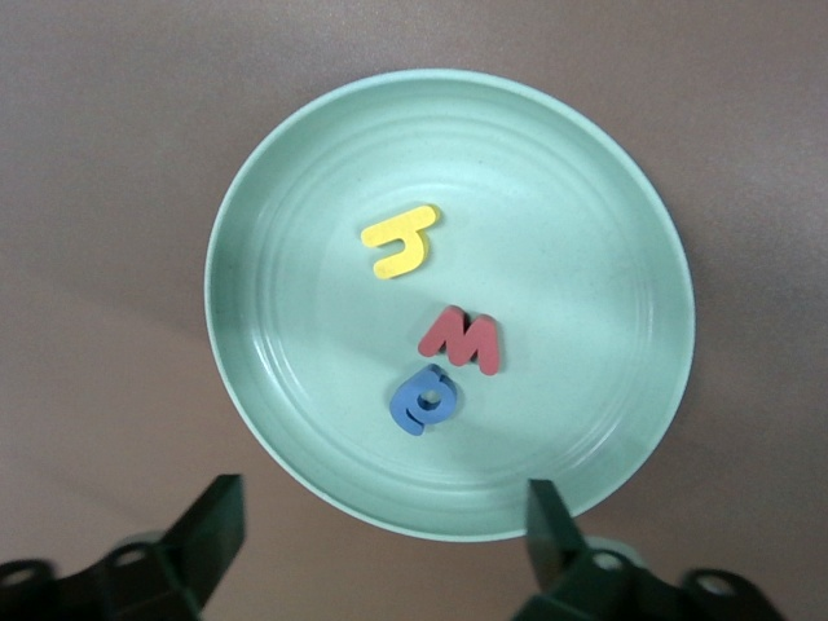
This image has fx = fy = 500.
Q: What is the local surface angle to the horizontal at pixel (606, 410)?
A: 35°
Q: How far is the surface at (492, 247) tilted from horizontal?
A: 1°
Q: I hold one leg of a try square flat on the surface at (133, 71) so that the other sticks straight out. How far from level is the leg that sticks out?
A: 90°
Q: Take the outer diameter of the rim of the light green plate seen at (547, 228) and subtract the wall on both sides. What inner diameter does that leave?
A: 19 cm
